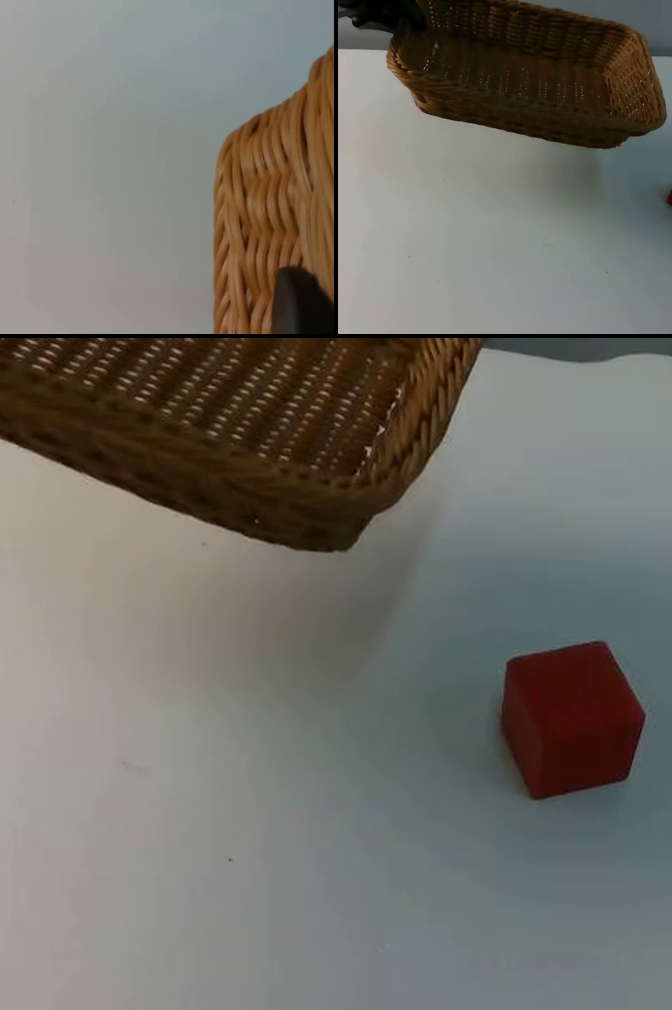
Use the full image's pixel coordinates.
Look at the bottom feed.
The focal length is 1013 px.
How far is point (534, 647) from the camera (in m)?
0.551
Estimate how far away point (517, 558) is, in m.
0.600
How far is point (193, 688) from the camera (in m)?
0.525
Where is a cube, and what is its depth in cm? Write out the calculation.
Position in the image: (574, 718)
Edges: (557, 648), (587, 788)
Apparent span = √((587 - 557)² + (788 - 648)²) = 143 px
Real span ≈ 6.8 cm
Distance from the camera = focal length · real span / apparent span = 1013 · 6.8 / 143 = 48.2 cm
